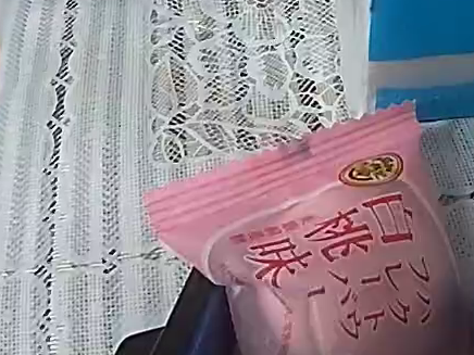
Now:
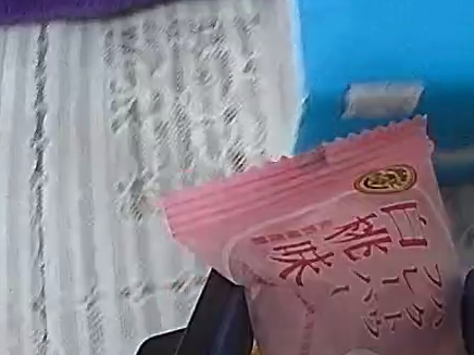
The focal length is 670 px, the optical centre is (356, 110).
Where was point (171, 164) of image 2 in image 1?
[220, 96]
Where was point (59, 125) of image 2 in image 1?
[87, 62]
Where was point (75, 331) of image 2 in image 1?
[86, 300]
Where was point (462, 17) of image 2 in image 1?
out of view
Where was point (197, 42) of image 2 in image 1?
out of view
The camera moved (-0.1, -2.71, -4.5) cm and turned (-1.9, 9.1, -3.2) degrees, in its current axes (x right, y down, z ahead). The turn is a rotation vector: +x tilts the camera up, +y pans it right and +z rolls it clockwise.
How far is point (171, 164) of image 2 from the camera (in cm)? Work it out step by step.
Match in image 1: (220, 96)
Lens distortion: too large to triangulate
Depth ≈ 19.5 cm
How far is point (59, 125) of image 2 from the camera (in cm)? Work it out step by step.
Match in image 1: (87, 62)
Lens distortion: too large to triangulate
Depth ≈ 19.6 cm
